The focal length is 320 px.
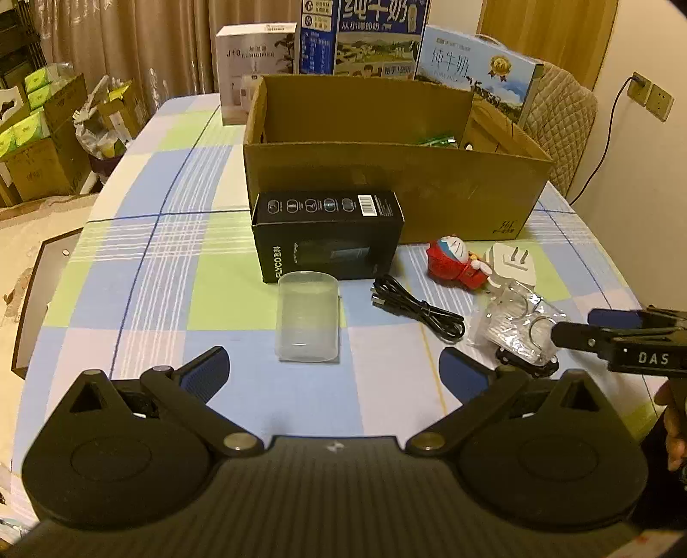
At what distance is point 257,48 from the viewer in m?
0.421

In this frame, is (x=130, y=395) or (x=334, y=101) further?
(x=334, y=101)

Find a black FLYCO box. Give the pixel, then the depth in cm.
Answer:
[328,238], 27.4 cm

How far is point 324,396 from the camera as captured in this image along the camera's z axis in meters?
0.241

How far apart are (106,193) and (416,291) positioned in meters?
0.460

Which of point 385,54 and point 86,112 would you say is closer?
point 385,54

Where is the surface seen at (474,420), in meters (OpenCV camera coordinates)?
(0.033, 0.035, 0.066)

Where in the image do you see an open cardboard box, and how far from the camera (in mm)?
[458, 193], 307 mm

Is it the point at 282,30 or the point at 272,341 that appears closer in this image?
the point at 272,341

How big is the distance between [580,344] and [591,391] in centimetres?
15.3

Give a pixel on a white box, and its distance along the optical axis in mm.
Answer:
(253, 64), 443 mm

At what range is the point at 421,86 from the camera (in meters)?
0.405

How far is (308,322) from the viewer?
11.06 inches

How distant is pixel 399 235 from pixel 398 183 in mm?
51

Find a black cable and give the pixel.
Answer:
(416, 307)

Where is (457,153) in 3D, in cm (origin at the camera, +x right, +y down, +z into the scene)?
(11.4, -11.0, 26.8)

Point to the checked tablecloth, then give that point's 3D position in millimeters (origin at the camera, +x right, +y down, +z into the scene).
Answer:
(171, 266), at (-176, -6, 315)

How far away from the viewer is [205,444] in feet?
0.193

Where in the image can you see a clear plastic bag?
[515,330]

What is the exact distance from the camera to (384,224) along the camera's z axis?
269 millimetres

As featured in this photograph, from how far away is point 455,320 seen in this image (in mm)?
277

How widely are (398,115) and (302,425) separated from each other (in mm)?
434

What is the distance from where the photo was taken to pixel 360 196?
283 millimetres
